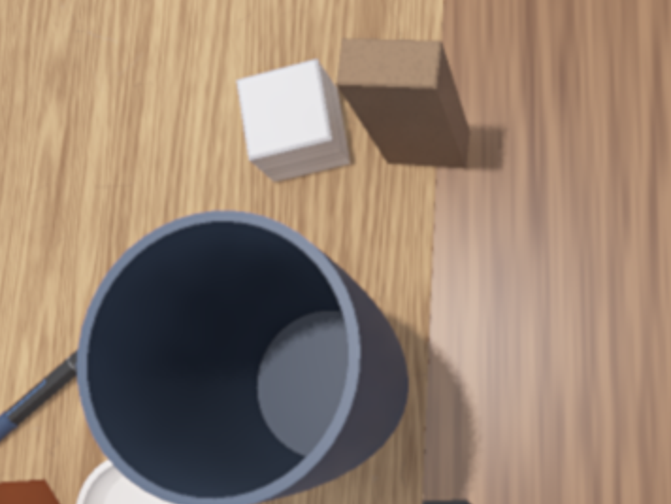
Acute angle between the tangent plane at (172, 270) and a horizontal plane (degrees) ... 89
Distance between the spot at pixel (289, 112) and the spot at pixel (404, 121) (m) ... 0.06
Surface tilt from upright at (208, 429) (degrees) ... 4
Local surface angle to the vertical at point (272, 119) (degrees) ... 90
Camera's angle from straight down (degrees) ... 18
